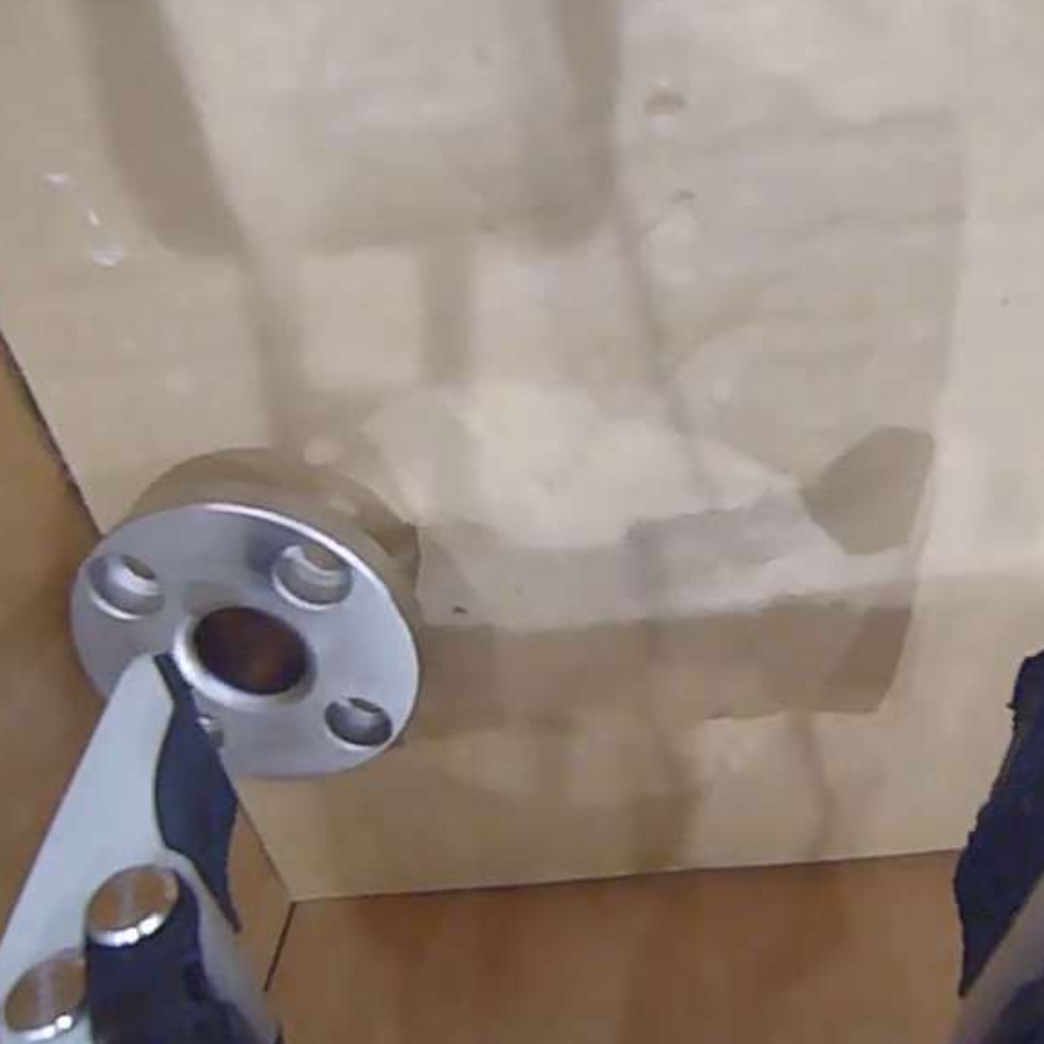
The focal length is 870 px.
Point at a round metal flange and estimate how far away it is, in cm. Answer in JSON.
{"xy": [275, 599], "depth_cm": 13.4}
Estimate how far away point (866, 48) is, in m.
0.11
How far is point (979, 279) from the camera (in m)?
0.13
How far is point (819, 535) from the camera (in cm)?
15.4
